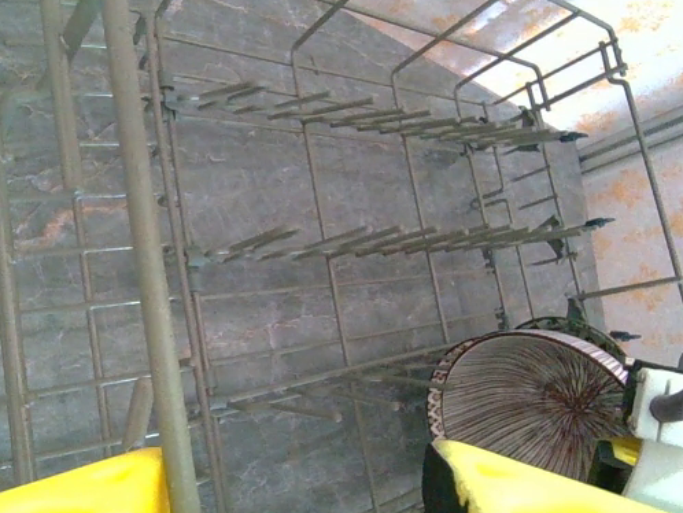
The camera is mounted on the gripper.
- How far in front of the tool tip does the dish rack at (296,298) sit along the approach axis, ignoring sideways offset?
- 287 mm.
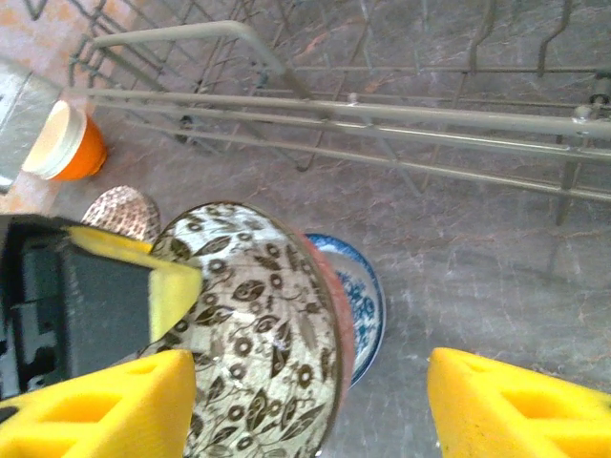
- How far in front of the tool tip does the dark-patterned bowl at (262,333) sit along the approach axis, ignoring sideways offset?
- 86 mm.
